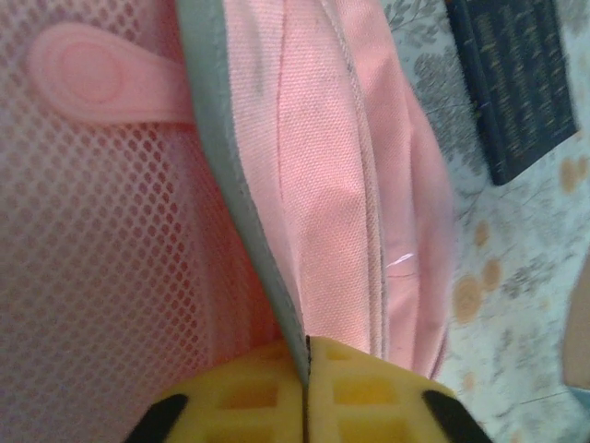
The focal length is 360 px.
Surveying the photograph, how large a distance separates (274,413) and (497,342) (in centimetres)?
31.6

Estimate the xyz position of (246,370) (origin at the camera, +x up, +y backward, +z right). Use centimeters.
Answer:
(-3.0, -7.2, -1.0)

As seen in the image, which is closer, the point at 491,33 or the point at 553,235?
the point at 491,33

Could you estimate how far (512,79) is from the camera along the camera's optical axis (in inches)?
11.52

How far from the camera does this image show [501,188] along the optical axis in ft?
1.02

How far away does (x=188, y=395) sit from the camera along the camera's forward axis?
0.208ft

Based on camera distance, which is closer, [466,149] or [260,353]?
[260,353]

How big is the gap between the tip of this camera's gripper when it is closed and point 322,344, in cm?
1.3

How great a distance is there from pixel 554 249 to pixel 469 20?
9.72 inches

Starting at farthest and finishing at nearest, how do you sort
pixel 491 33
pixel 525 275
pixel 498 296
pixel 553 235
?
pixel 553 235 > pixel 525 275 > pixel 498 296 > pixel 491 33

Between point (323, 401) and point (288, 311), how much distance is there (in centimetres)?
2.1

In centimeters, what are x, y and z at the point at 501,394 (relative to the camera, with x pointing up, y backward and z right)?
(-15.3, -31.5, 18.1)

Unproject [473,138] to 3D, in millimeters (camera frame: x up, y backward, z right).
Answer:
(67, -286, 140)

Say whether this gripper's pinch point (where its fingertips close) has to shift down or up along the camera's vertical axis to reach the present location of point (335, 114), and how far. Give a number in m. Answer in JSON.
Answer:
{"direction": "up", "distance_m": 0.069}

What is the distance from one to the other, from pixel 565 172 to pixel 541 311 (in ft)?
0.50

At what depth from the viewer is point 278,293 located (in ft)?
0.26

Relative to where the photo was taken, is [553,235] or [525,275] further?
[553,235]

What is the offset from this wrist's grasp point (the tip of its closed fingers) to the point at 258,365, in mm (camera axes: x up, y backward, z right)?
(5, 20, -10)

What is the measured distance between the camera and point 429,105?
0.26 metres

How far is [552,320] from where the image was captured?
368mm

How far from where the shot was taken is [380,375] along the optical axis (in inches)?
2.77

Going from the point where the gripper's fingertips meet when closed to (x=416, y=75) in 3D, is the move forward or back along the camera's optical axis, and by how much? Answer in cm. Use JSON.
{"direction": "forward", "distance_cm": 15.5}

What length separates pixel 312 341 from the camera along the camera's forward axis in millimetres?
87

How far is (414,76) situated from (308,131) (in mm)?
173

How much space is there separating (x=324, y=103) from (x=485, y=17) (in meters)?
0.24

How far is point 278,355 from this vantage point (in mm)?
78

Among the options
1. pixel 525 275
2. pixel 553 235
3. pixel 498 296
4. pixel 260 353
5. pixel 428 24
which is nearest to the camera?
pixel 260 353
